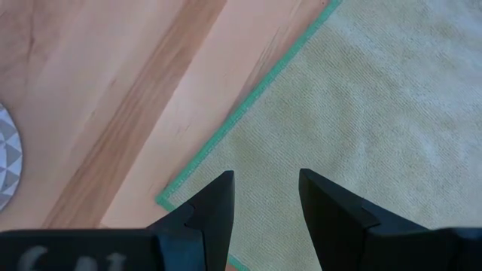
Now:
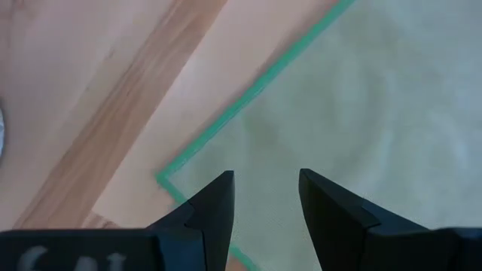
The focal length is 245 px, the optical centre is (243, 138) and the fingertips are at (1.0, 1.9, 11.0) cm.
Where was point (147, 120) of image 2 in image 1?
[145, 141]
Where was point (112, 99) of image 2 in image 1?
[114, 122]
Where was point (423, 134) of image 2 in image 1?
[394, 138]
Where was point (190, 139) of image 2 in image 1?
[184, 160]
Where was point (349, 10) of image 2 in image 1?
[318, 32]
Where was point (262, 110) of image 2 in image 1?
[249, 127]
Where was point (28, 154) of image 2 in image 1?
[42, 176]
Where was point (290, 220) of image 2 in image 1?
[281, 226]
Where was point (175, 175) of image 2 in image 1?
[173, 195]
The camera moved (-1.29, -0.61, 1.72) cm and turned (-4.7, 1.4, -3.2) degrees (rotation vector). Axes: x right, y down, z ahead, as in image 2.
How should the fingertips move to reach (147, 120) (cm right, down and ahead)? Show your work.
Same point in image 1: (145, 141)
Lens distortion: small
With the camera's turn undone = (145, 141) rotated by (4.7, -1.4, 3.2) degrees = (138, 115)
Parallax in x = 138 − 147 = -9 px, too small to triangulate
Depth ≈ 16.5 cm
Right of the camera = (x − centre x) × depth ÷ focal length = (147 − 243) × 16.5 ÷ 245 = -6.5 cm
Down from the camera = (y − centre y) × depth ÷ focal length = (120 − 138) × 16.5 ÷ 245 = -1.2 cm
From the fingertips = (right, down, depth) − fingertips = (-6.5, -1.2, 16.5) − (1.0, 1.9, 11.0) = (-7.5, -3.1, 5.5) cm
If I closed now, would that point be between the fingertips? no
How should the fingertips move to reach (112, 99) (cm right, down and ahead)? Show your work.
Same point in image 1: (114, 122)
Lens distortion: small
With the camera's turn undone = (114, 122) rotated by (4.7, -1.4, 3.2) degrees = (107, 94)
Parallax in x = 107 − 112 = -5 px, too small to triangulate
Depth ≈ 16.0 cm
Right of the camera = (x − centre x) × depth ÷ focal length = (112 − 243) × 16.0 ÷ 245 = -8.6 cm
Down from the camera = (y − centre y) × depth ÷ focal length = (99 − 138) × 16.0 ÷ 245 = -2.5 cm
From the fingertips = (right, down, depth) − fingertips = (-8.6, -2.5, 16.0) − (1.0, 1.9, 11.0) = (-9.6, -4.4, 5.0) cm
If I closed now, would that point be between the fingertips? no
